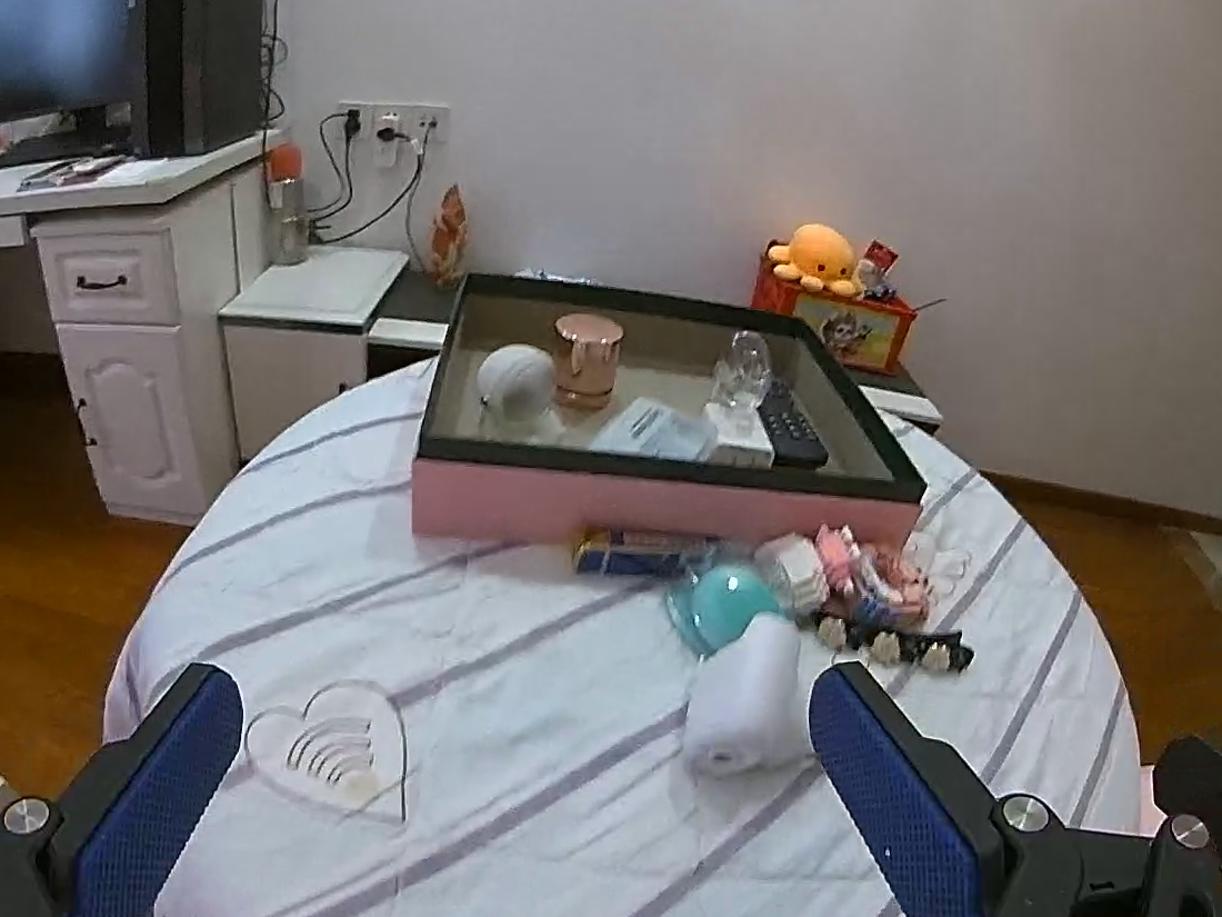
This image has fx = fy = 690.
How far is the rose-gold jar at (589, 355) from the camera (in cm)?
47.2
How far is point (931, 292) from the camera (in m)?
1.46
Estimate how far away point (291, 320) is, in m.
1.22
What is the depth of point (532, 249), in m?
1.50
